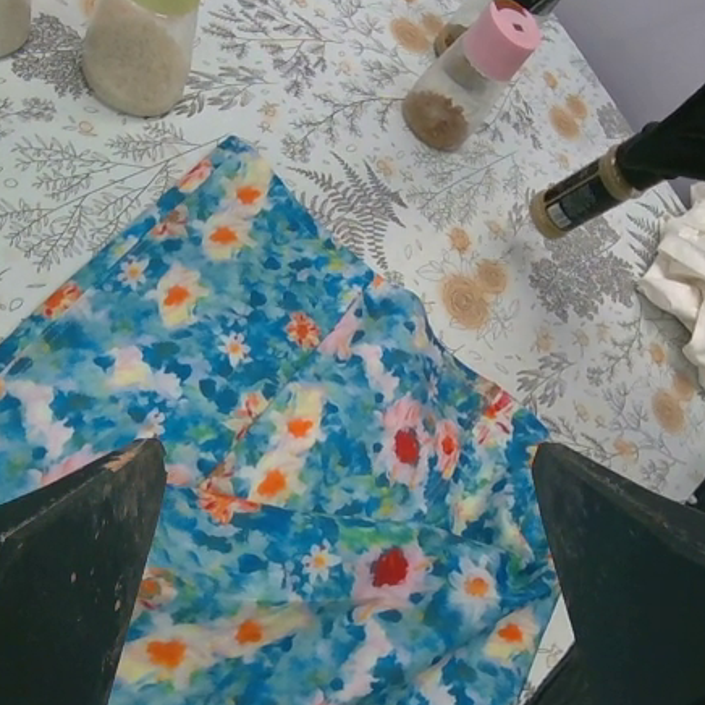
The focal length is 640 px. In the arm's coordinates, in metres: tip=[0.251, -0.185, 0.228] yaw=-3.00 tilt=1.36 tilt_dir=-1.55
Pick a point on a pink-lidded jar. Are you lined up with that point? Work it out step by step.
Pink-lidded jar: pixel (448, 105)
Spot straight below the gripper: (177, 562)
Error right in the picture ≈ 0.163 m
Error up in the picture ≈ 0.355 m
Picture right, in the arm's axes = (cos(yaw), sin(yaw)) = (cos(-3.00), sin(-3.00)) = (-0.990, -0.141)
Picture up, in the arm's axes = (-sin(yaw), cos(yaw)) = (0.141, -0.990)
Move = error right · picture right + error up · picture up = 0.163 · (-0.990, -0.141) + 0.355 · (0.141, -0.990) = (-0.111, -0.374) m
New position = tip + move = (0.251, -0.185) + (-0.111, -0.374) = (0.140, -0.559) m
Length of the move = √((-0.111)² + (-0.374)²) = 0.390 m
Lined up (within 0.02 m)? 0.390 ≥ 0.02, so no
